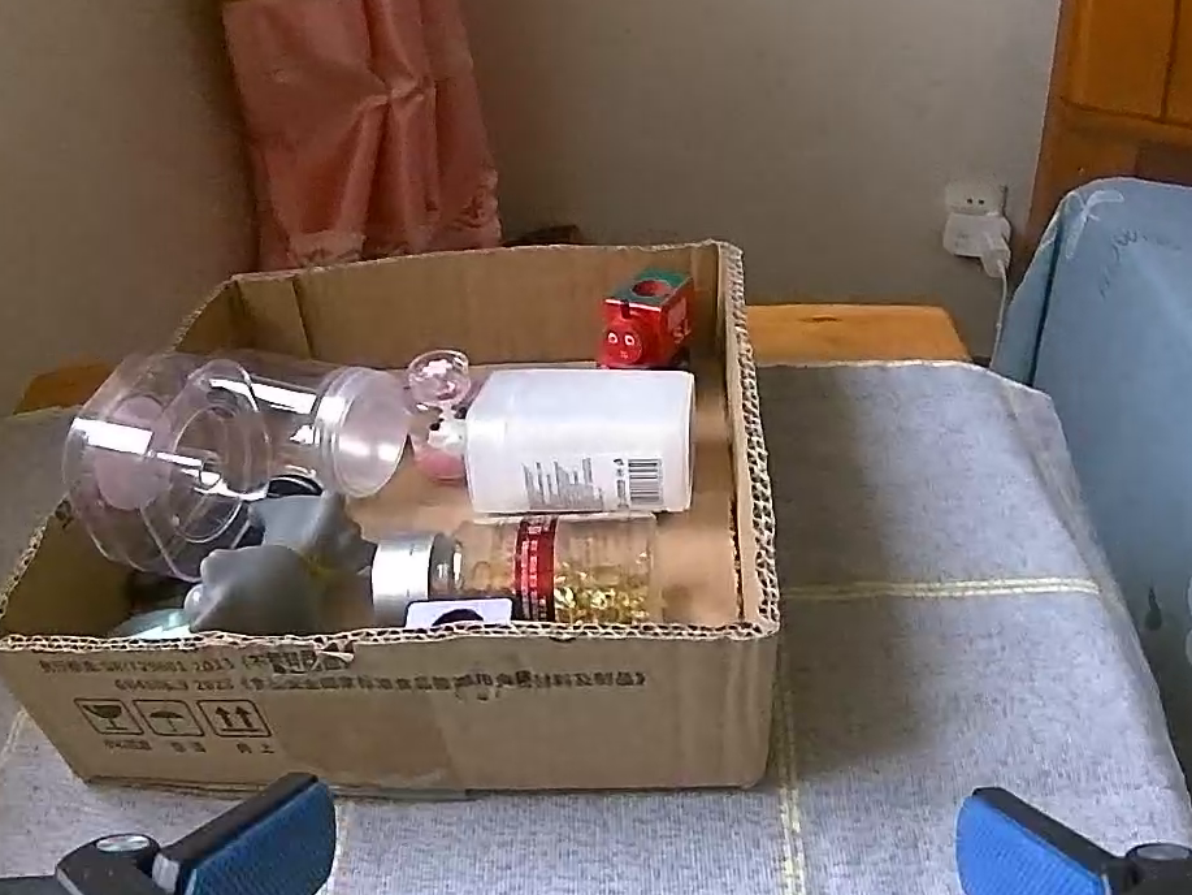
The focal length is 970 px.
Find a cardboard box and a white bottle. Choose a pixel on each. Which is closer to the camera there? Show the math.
Cardboard box: at (664, 703), depth ~ 27.1 cm
White bottle: at (555, 439), depth ~ 35.4 cm
Comparison: 27.1 < 35.4
Closer to the camera: cardboard box
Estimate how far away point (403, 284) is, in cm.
44.4
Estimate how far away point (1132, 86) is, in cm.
88.7
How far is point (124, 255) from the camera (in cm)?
70.6
